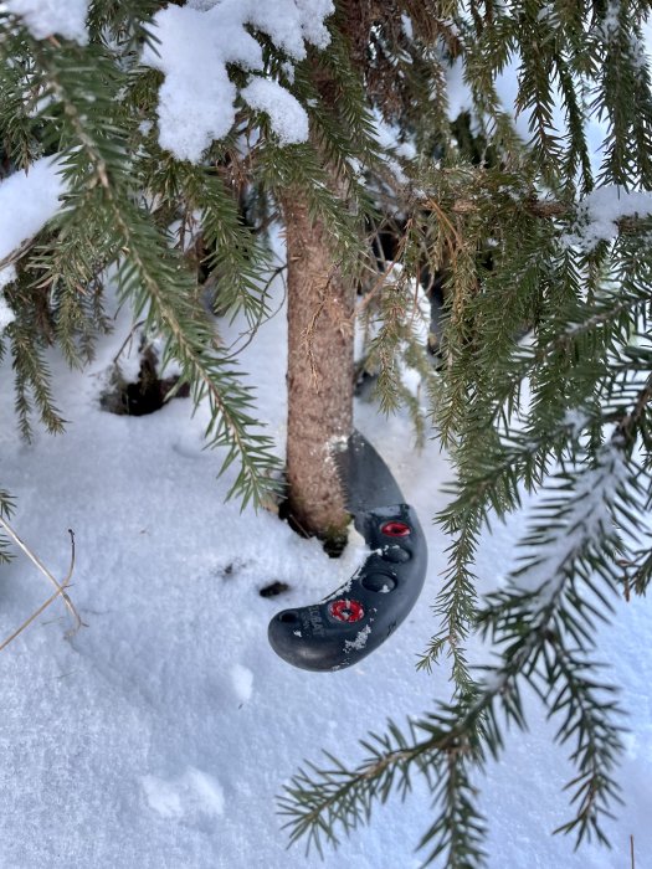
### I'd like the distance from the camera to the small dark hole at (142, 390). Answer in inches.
35 in

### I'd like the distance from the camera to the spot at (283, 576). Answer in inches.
30 in

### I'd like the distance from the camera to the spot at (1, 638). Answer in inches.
26 in

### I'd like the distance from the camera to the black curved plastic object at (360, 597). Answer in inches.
27 in

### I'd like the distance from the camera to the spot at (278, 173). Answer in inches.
19 in

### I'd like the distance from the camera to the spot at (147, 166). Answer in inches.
18 in

